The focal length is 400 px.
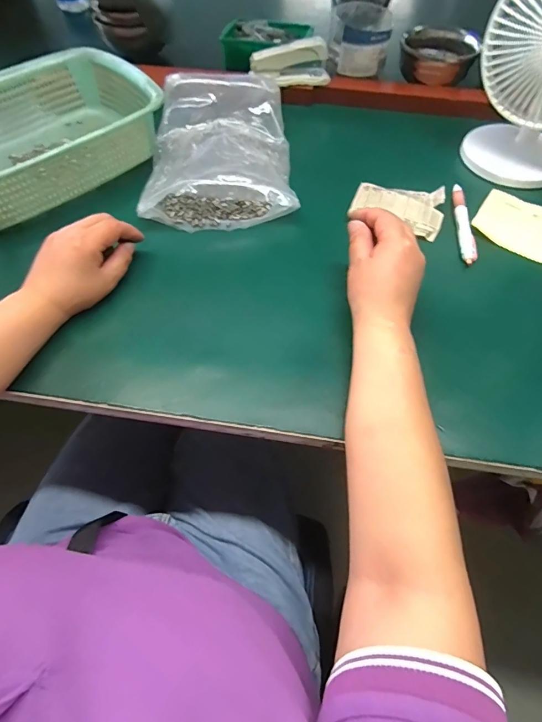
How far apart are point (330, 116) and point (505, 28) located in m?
0.267

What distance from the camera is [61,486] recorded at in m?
0.504

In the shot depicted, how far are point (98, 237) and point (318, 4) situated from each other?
3.193 ft

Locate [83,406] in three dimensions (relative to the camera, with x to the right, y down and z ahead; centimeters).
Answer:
(-16.9, 4.1, 35.7)

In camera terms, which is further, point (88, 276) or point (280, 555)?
point (280, 555)

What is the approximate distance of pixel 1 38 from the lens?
32.50 inches

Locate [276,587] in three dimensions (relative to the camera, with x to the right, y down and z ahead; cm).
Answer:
(0.6, 24.2, 42.3)

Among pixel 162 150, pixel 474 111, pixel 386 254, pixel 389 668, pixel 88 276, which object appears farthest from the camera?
pixel 474 111

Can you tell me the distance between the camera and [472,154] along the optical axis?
56.6cm

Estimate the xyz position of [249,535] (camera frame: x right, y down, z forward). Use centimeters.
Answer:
(-2.5, 20.5, 46.4)

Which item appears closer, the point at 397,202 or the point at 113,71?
the point at 397,202

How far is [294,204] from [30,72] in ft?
1.414

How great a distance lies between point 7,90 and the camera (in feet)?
1.790

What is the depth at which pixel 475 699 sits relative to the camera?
0.636ft

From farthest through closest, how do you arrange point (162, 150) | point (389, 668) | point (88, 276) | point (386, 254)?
point (162, 150) → point (88, 276) → point (386, 254) → point (389, 668)

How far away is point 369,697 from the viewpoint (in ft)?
0.647

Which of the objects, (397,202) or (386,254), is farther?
(397,202)

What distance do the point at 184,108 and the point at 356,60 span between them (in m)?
0.296

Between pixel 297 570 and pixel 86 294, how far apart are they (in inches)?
15.63

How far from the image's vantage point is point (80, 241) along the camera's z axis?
37.8 cm

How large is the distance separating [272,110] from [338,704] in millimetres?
647

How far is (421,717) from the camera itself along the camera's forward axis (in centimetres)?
18.2

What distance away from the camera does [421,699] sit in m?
0.188
